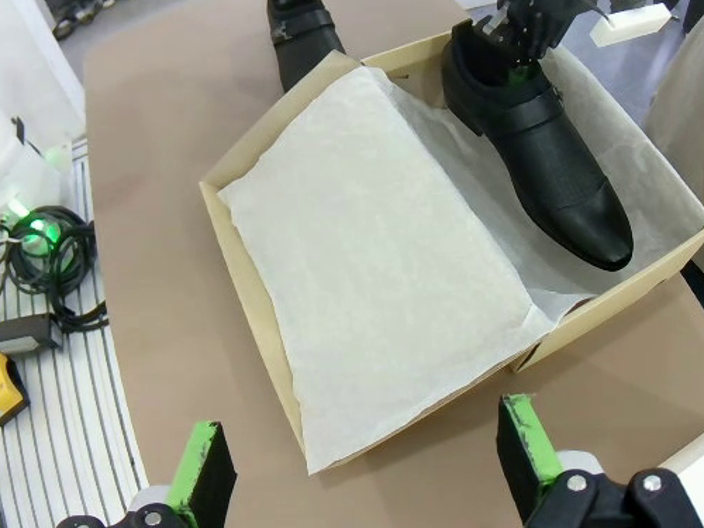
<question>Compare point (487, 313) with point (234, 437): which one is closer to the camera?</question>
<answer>point (487, 313)</answer>
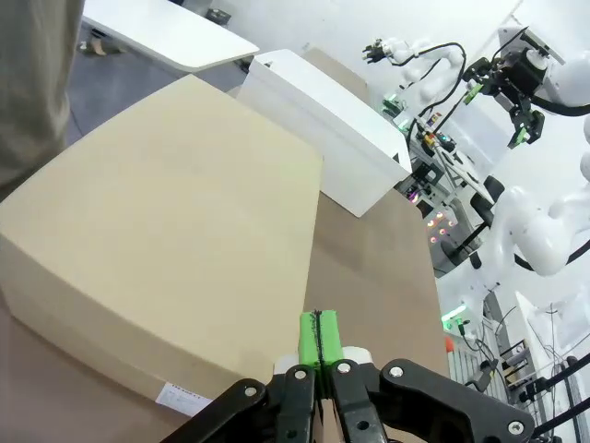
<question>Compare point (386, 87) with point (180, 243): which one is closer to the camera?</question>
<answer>point (180, 243)</answer>
